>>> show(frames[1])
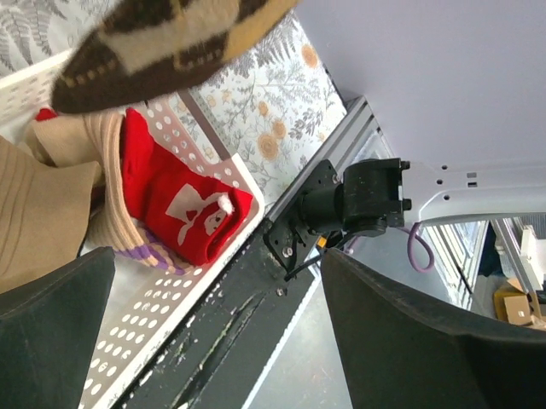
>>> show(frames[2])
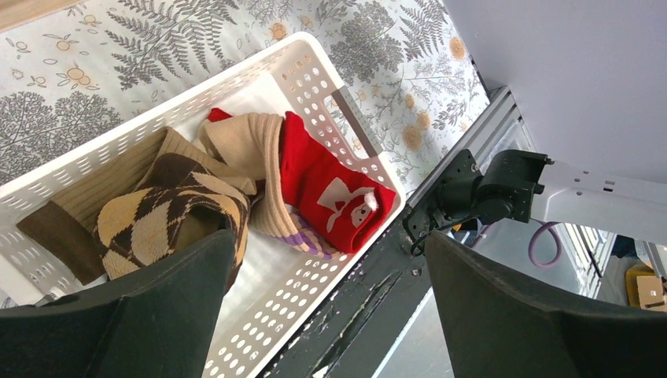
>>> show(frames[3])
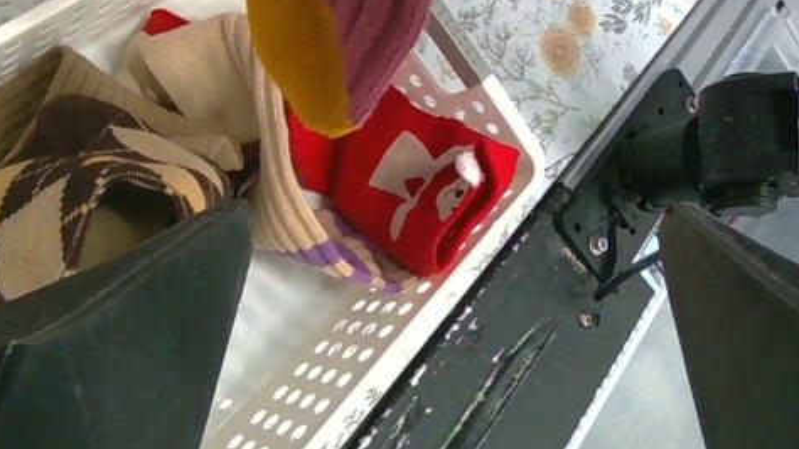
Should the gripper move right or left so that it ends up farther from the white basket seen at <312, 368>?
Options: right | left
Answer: right
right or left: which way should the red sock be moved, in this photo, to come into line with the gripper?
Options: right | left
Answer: right
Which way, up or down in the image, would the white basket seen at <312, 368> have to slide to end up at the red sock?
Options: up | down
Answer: up
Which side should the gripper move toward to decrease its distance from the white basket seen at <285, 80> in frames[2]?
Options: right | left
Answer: left
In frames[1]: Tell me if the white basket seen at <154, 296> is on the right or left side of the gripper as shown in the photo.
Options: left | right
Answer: left
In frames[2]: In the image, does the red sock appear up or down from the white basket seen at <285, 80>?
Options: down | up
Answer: down
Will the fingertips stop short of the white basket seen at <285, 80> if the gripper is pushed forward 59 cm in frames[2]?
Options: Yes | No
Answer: No
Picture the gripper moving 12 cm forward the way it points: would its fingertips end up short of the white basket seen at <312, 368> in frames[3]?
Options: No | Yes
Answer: No
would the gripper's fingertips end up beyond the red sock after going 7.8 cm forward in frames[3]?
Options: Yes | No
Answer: No
